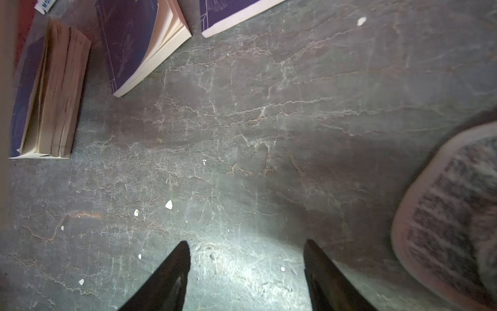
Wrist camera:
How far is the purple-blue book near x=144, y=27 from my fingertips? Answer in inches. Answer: Something like 10.0 in.
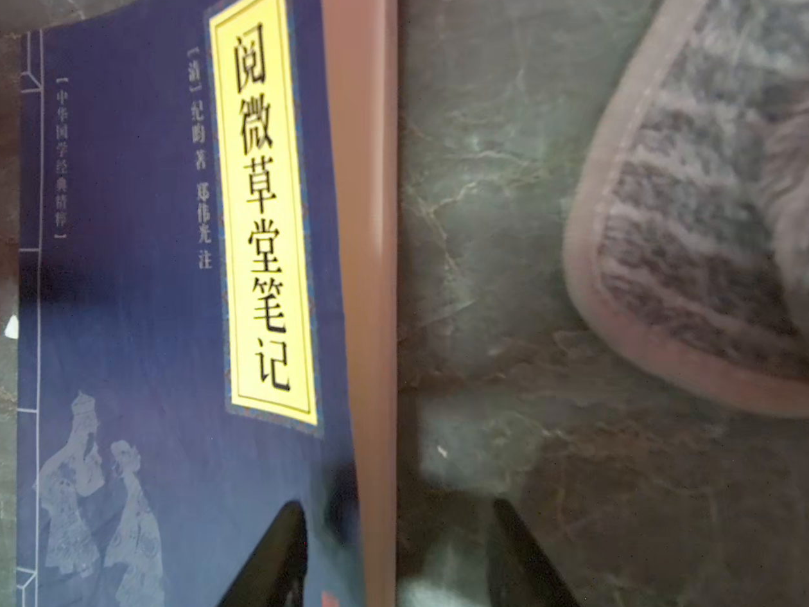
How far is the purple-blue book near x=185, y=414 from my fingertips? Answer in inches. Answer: Something like 2.6 in.
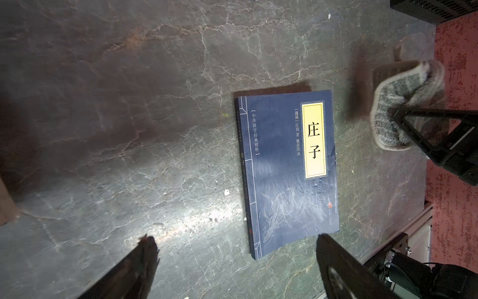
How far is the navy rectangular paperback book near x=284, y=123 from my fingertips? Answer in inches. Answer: Something like 6.0 in.
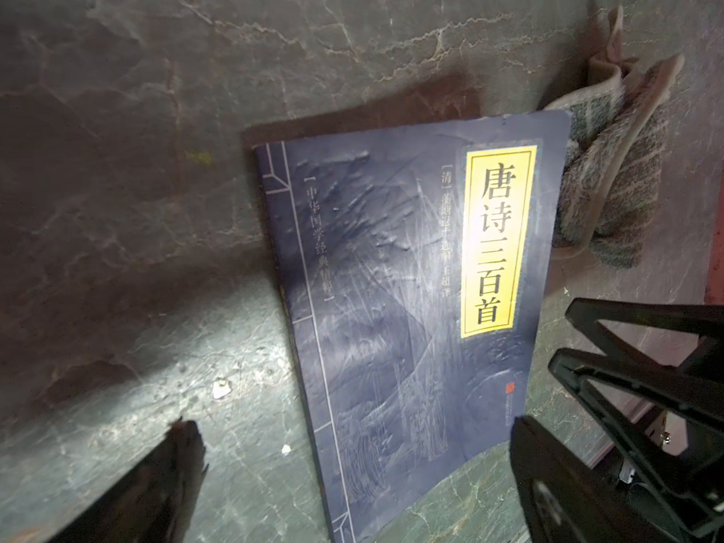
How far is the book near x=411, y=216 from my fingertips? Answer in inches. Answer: Something like 3.4 in.
